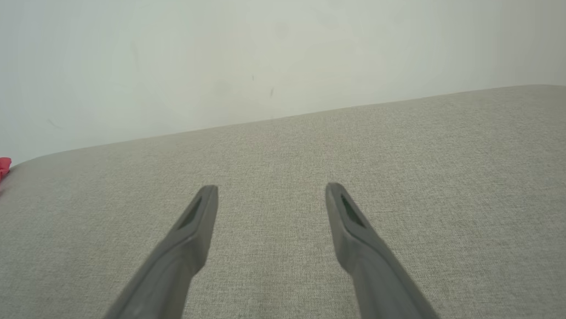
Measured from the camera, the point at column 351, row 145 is 30.3 centimetres away.
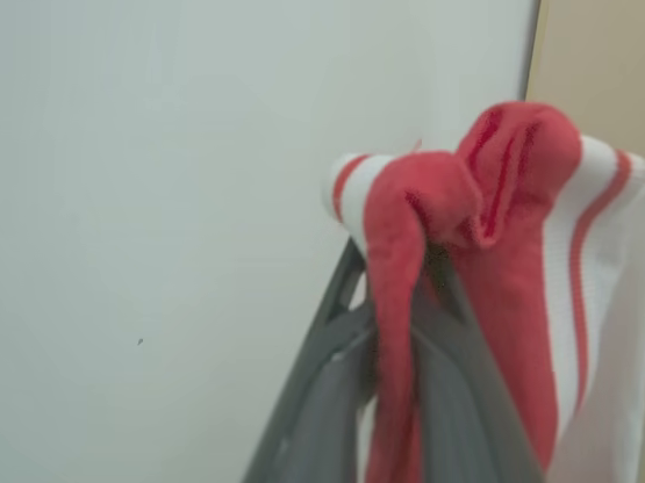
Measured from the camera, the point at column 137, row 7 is 47.1 centimetres away.
